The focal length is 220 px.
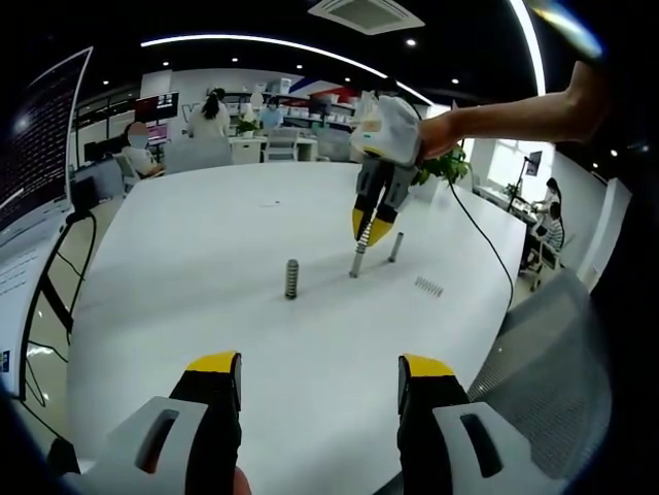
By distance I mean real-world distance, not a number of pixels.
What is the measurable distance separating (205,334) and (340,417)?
175 mm

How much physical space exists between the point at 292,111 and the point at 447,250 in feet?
18.556

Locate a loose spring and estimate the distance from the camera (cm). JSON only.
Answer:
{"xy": [427, 286], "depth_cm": 35.8}

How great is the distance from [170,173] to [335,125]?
4982 millimetres

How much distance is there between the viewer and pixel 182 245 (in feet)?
1.164

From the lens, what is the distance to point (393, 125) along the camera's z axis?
0.197m

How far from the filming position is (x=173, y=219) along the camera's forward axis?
439 millimetres

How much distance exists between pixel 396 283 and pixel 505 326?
0.261 metres

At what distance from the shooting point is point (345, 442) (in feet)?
0.471

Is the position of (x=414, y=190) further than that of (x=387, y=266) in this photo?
Yes

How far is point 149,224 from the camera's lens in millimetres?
406

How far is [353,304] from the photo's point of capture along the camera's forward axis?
30.1cm

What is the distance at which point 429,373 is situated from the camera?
0.257 feet

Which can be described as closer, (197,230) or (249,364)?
(249,364)

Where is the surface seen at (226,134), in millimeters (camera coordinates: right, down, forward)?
(-1173, -1466, 2108)

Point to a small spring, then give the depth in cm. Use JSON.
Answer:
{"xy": [362, 242], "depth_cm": 32.2}

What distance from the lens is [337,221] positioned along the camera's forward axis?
0.531 m

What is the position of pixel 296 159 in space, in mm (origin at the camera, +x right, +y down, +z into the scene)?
(-417, -1445, 2961)

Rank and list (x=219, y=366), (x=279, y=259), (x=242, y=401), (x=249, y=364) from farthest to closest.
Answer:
(x=279, y=259) → (x=249, y=364) → (x=242, y=401) → (x=219, y=366)
